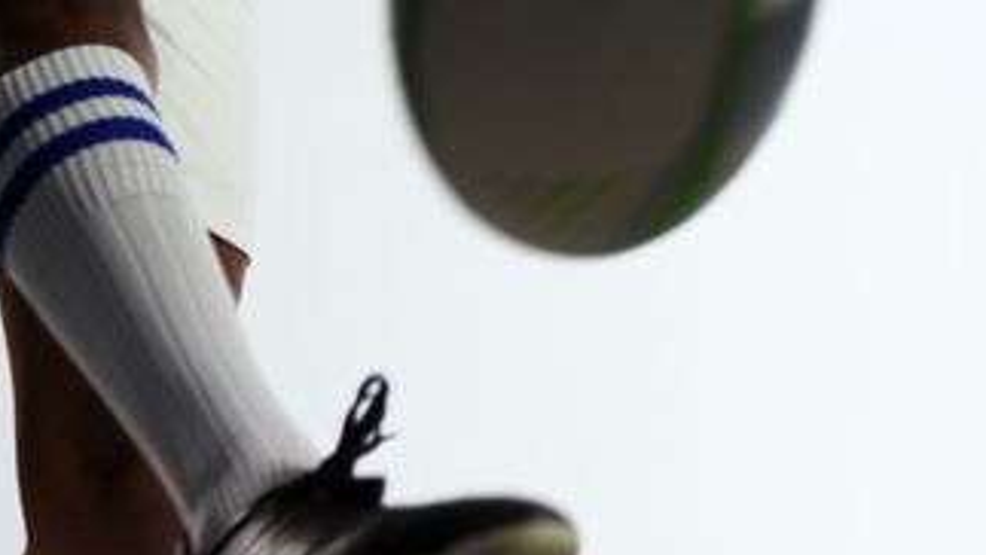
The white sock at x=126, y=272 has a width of 0.4 ft.
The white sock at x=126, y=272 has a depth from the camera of 8.8 ft.
